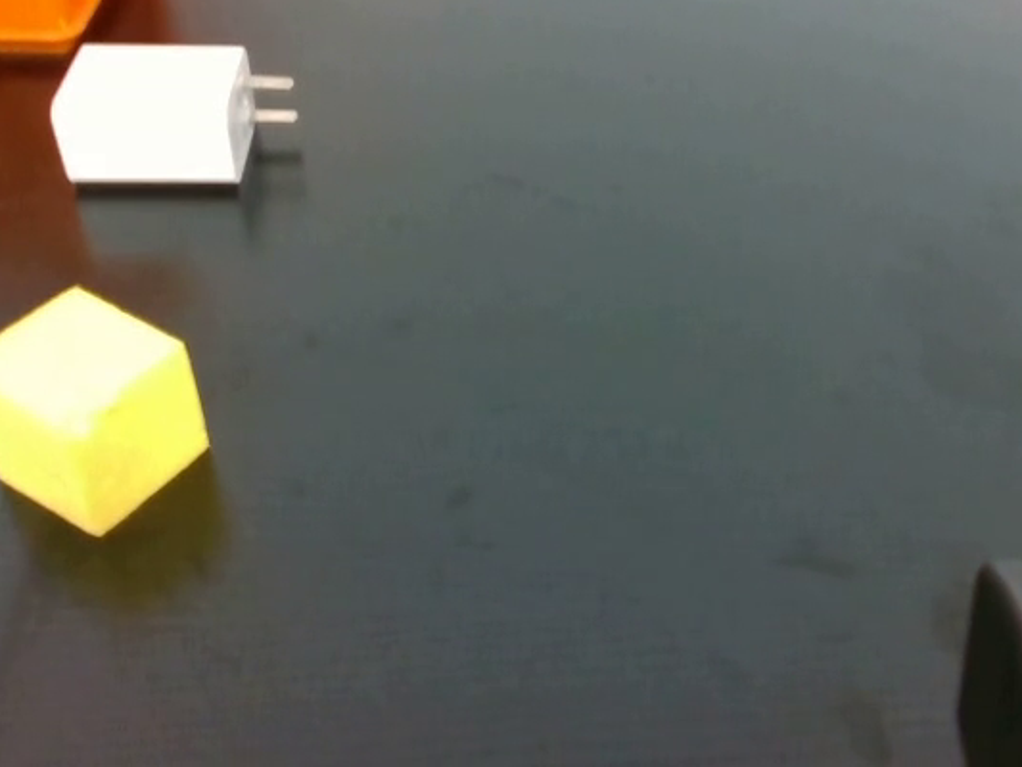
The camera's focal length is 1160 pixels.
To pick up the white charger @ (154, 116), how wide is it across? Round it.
5 cm
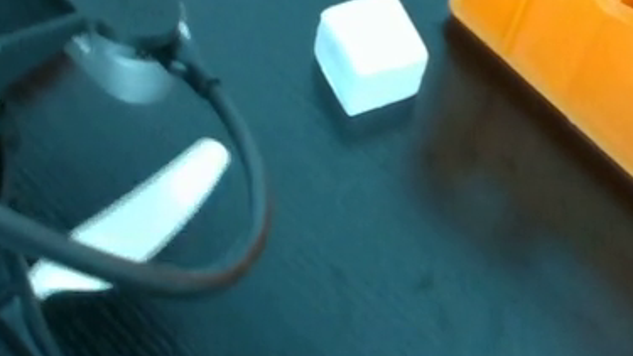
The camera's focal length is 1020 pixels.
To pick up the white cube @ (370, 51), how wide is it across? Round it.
4 cm
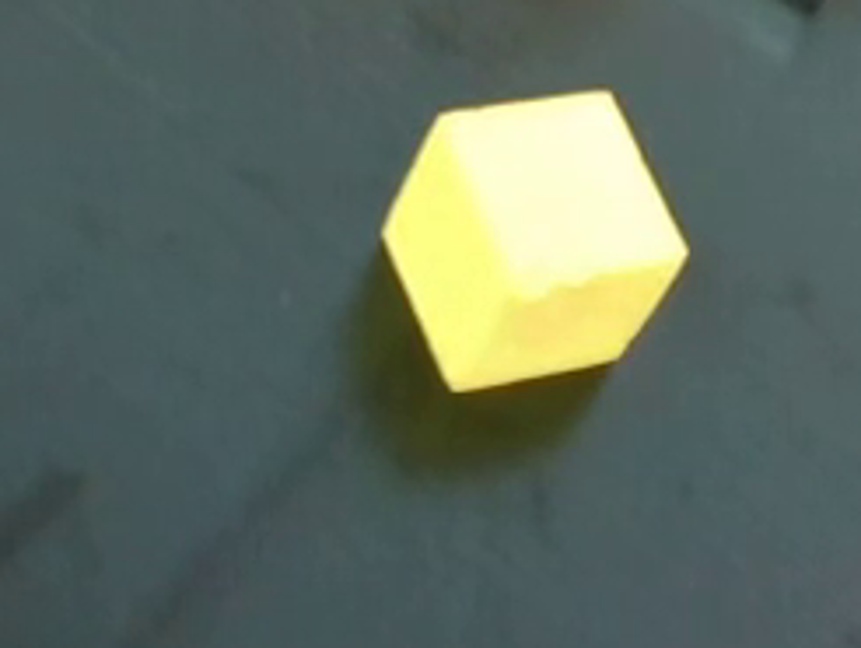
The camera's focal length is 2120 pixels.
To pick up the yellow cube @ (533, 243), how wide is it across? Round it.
5 cm
